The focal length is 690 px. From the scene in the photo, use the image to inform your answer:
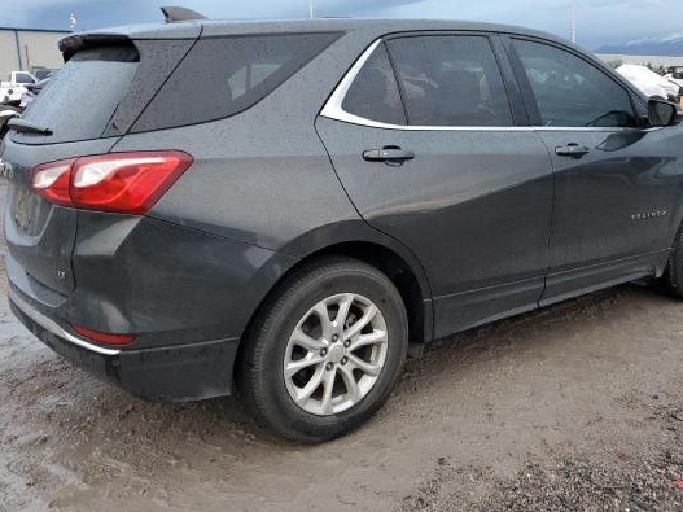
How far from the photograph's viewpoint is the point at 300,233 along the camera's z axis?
2.70 metres

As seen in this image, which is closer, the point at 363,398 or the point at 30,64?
the point at 363,398

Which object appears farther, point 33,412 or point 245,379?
point 33,412

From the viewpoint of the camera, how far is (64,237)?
2.58m

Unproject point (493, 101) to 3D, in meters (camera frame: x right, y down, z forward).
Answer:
(0.76, -0.78, 3.41)

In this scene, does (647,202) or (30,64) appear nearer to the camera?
(647,202)

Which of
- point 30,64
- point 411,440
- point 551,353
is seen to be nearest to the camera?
point 411,440

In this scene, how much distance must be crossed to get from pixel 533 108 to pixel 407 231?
1118 millimetres

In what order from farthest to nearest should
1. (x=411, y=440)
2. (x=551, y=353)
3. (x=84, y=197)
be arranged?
1. (x=551, y=353)
2. (x=411, y=440)
3. (x=84, y=197)

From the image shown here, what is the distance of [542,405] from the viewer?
328cm

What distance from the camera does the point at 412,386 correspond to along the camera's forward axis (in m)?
3.54

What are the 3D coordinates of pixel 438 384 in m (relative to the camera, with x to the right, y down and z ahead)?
(0.50, 0.66, 3.56)

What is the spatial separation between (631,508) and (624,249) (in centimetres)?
189

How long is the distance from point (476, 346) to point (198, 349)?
6.28 ft

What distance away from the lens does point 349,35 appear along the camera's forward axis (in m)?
3.01

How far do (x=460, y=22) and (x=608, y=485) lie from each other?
2.27m

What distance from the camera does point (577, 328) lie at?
4205 mm

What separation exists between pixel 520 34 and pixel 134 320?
2.50 metres

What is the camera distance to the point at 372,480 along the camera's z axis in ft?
9.06

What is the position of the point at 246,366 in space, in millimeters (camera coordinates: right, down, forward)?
(-375, 438, 2766)

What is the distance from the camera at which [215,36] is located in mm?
2744

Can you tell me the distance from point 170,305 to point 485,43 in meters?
2.07

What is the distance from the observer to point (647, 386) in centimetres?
342
